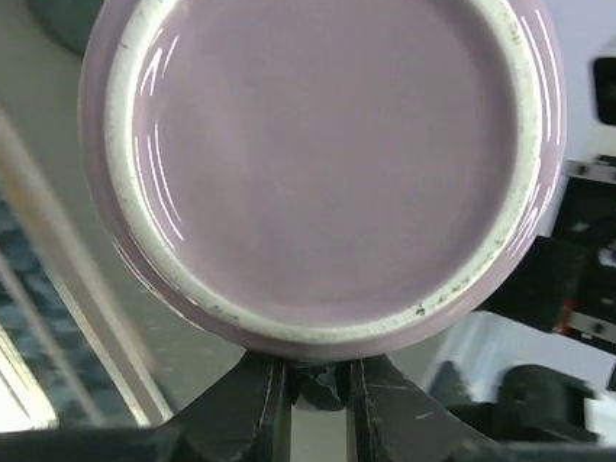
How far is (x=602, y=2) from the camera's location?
60.7 cm

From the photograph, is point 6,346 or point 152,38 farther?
point 6,346

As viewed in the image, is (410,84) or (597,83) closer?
(410,84)

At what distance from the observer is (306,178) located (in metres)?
0.098

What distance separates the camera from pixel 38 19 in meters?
0.364

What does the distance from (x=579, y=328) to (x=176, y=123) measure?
265mm

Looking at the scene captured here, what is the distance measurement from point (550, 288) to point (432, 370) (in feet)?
1.079

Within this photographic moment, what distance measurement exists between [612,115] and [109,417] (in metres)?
0.322

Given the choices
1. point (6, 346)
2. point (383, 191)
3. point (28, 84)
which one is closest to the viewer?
point (383, 191)

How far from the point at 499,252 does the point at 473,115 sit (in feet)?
0.077

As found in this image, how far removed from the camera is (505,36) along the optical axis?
0.294 feet

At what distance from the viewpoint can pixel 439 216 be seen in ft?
0.319

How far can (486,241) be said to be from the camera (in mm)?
95

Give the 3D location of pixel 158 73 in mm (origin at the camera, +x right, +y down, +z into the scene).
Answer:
(-24, -26, 94)

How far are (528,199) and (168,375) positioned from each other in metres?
0.305

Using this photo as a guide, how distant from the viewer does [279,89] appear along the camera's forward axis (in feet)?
0.313

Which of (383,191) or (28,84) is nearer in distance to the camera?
(383,191)

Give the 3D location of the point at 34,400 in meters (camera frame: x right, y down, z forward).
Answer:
(-0.141, 0.087, 0.287)

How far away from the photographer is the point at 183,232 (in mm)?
99

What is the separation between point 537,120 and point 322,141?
35 millimetres

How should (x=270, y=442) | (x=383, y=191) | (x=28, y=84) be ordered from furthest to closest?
(x=28, y=84) → (x=383, y=191) → (x=270, y=442)

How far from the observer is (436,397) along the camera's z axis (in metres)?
0.585

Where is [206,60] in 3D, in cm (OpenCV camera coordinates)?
(-1.7, -2.8, 9.4)
